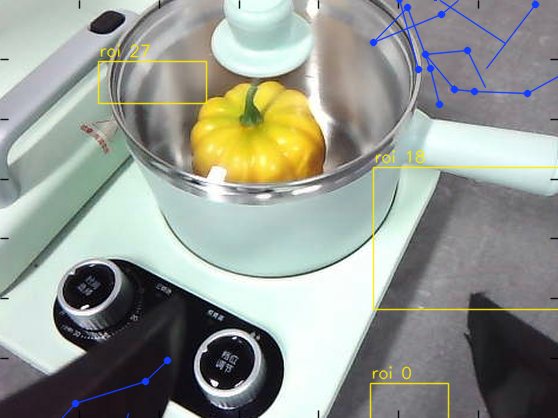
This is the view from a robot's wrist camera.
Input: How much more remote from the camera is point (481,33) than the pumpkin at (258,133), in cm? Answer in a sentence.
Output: The front-to-back separation from the pumpkin at (258,133) back to point (481,33) is 19 cm.
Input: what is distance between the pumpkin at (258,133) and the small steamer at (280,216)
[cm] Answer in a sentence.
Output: The direct distance between the pumpkin at (258,133) and the small steamer at (280,216) works out to 7 cm.
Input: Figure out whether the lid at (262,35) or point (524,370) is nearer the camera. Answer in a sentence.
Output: Of point (524,370) and the lid at (262,35), the one in front from the camera's view is point (524,370).
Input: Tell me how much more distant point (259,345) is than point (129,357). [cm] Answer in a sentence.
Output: The depth of point (259,345) minus the depth of point (129,357) comes out to 19 cm.
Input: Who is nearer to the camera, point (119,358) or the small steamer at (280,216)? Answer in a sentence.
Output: Comparing how far point (119,358) and the small steamer at (280,216) are from the camera, the nearer is point (119,358).
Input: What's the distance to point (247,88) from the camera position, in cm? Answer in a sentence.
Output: The z-distance from the camera to point (247,88) is 32 cm.
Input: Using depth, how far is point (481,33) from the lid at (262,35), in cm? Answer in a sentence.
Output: Point (481,33) and the lid at (262,35) sit about 32 cm from each other.
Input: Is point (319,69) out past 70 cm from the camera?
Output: No
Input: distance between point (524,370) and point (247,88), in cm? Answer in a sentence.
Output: From point (524,370) to point (247,88) it is 26 cm.
